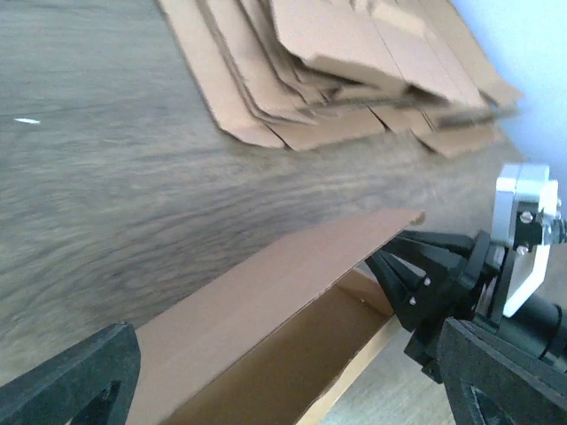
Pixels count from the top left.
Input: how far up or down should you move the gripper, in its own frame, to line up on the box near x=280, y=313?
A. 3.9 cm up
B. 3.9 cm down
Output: B
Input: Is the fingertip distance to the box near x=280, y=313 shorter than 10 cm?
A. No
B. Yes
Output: B
